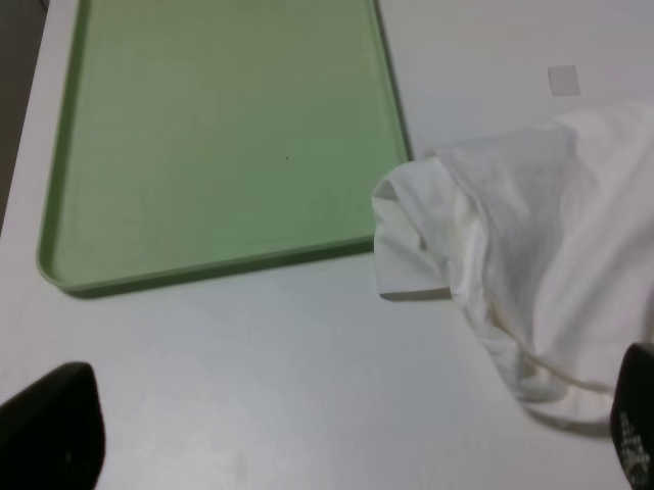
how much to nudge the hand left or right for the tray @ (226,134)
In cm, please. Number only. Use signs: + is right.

-7.1

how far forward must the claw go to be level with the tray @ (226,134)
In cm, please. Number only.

30.2

